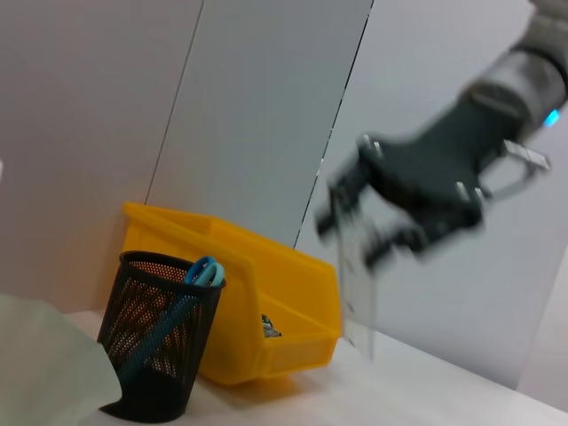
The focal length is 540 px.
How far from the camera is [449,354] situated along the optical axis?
2.734ft

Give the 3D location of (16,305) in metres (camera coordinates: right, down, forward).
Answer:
(-0.182, 0.063, 0.380)

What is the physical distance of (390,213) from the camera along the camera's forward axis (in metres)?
0.881

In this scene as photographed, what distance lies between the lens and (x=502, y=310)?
31.85 inches

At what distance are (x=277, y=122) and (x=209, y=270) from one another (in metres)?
0.392

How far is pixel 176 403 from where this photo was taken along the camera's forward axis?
1.315 ft

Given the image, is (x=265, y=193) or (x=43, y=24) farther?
(x=265, y=193)

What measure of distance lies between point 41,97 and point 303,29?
41.3 centimetres

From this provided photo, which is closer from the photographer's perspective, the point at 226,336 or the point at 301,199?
the point at 226,336

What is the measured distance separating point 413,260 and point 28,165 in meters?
0.599

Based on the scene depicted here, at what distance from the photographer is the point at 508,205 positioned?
81.4 centimetres

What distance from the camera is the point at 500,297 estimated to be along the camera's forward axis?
81.1 centimetres

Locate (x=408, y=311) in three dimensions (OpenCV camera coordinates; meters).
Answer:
(0.208, 0.154, 0.863)

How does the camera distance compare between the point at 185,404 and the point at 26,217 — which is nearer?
the point at 185,404

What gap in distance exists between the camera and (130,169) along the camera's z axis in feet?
1.826

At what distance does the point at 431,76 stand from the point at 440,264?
29.8 cm

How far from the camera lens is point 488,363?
0.812m
